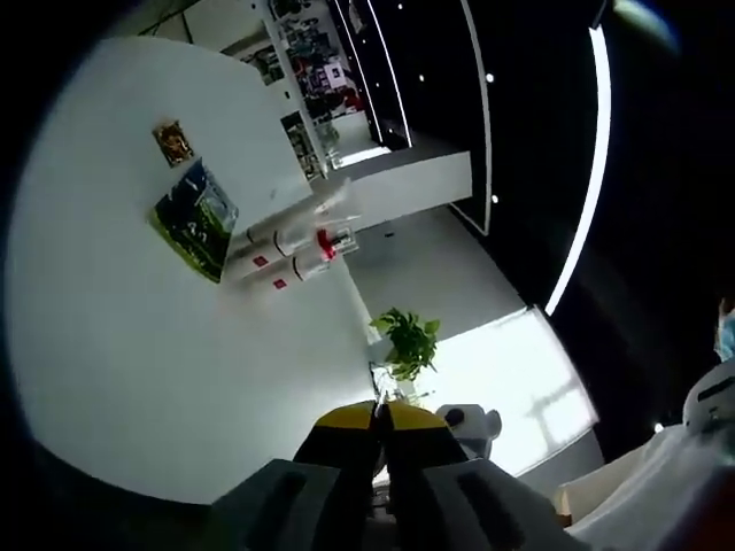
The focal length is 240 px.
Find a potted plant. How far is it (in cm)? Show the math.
Location: (411, 352)
Edges: (400, 311), (421, 368)
Size in pixels = √((421 - 400)² + (368 - 311)²) = 61 px
Physical size ≈ 30.5 cm
Distance = focal length × physical size / size in pixels = 240 × 30.5 / 61 = 120.0 cm
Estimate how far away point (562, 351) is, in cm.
217.3
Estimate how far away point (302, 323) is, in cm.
47.0
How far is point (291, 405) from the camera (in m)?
0.30
